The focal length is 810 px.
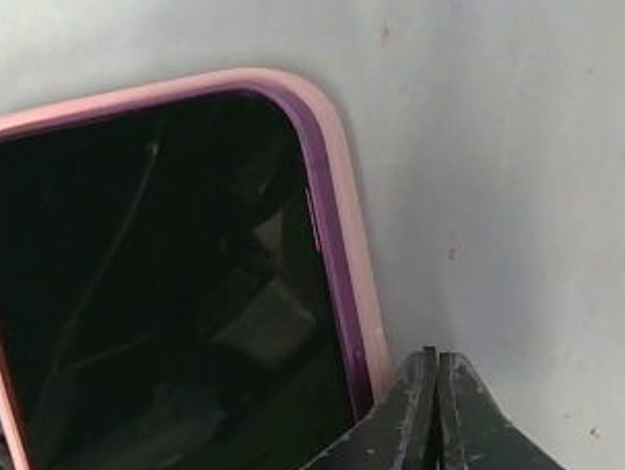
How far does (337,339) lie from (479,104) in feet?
0.159

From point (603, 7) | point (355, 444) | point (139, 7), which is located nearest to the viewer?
point (355, 444)

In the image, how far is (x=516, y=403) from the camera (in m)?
0.147

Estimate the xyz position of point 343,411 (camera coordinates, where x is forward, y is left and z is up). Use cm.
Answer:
(13.9, -0.6, -3.1)

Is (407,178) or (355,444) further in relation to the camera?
(407,178)

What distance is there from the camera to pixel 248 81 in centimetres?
14.4

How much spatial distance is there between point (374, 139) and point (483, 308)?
3.7cm

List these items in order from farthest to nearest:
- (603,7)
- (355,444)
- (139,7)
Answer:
(139,7) → (603,7) → (355,444)

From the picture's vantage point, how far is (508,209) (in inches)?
5.63

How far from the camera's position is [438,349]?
0.150 m

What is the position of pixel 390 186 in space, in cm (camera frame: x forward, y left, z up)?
(14.8, -1.5, 0.9)

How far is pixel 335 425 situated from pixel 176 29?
78 mm

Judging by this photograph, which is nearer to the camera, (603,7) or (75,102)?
(603,7)

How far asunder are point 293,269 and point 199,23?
5.0 centimetres

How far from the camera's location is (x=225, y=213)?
14.2 cm

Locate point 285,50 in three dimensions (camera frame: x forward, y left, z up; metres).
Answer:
(0.151, 0.004, 0.033)

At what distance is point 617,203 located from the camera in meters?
0.137

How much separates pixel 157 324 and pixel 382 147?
0.051m

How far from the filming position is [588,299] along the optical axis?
141 millimetres

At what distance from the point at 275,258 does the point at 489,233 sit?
3.9 cm

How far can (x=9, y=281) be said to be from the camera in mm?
155

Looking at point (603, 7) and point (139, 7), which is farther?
point (139, 7)

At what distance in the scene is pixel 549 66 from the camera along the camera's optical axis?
0.138m
